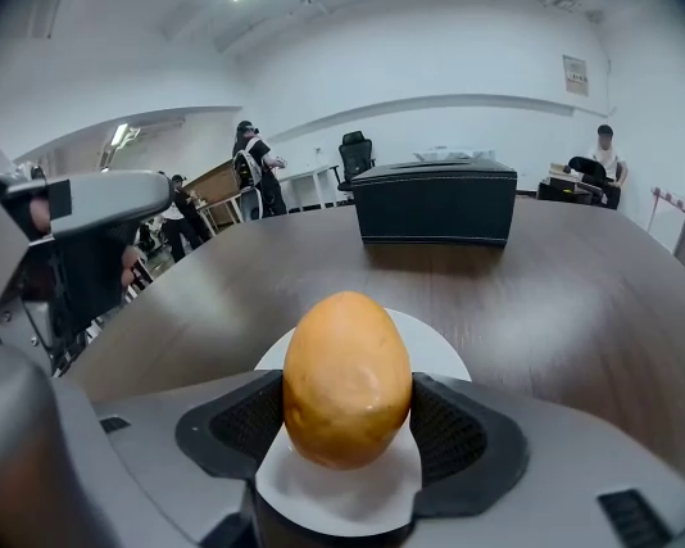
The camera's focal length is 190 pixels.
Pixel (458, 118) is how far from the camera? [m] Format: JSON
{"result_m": 2.162}
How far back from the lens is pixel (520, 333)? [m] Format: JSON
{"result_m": 0.119}
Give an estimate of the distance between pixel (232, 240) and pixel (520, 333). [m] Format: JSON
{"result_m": 0.625}
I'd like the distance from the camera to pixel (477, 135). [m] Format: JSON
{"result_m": 2.199}
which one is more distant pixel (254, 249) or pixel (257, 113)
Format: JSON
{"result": "pixel (257, 113)"}
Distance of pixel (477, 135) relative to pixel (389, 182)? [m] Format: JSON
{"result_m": 3.378}
